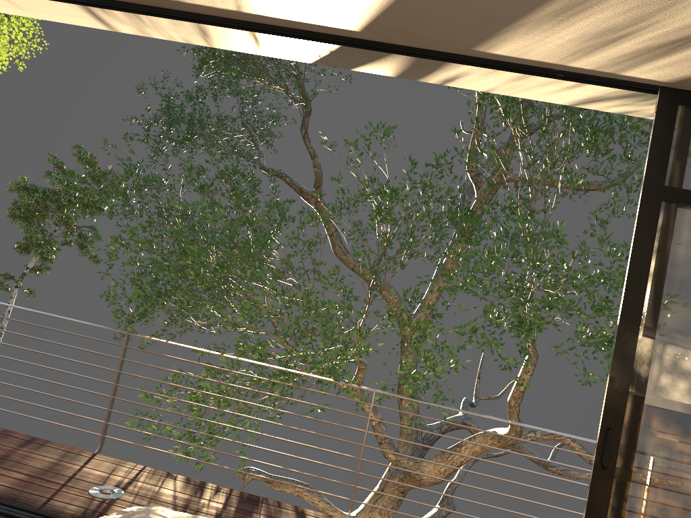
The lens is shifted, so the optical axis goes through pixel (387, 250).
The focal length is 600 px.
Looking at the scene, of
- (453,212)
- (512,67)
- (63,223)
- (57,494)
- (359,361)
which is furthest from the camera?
(63,223)

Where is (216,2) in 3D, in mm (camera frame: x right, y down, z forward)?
(-751, -1095, 2635)

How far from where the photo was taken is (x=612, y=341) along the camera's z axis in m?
6.19

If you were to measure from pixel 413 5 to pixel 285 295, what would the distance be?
19.5 feet

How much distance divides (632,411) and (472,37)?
66.0 inches

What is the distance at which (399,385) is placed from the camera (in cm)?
1170

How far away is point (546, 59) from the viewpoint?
2.54 meters

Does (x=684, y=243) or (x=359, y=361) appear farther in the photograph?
(x=359, y=361)

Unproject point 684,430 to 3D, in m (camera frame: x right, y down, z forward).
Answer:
(1.22, 0.74, 2.45)

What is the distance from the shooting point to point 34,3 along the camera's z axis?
3.40m

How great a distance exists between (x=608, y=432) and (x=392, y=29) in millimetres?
1914

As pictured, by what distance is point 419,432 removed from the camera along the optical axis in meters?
11.5

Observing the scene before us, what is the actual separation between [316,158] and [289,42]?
764cm

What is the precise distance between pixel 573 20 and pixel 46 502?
3199 millimetres

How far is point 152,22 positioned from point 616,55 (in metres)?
2.45

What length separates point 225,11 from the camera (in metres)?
2.76

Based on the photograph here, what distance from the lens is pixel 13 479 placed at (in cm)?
311

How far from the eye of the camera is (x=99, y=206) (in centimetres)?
2094

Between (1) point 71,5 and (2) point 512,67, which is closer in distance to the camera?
(2) point 512,67

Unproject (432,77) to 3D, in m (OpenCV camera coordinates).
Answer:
(0.25, -0.97, 3.36)

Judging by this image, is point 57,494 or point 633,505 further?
point 57,494

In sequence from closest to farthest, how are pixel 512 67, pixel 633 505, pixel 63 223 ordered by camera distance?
pixel 633 505 < pixel 512 67 < pixel 63 223

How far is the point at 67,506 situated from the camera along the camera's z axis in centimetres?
294
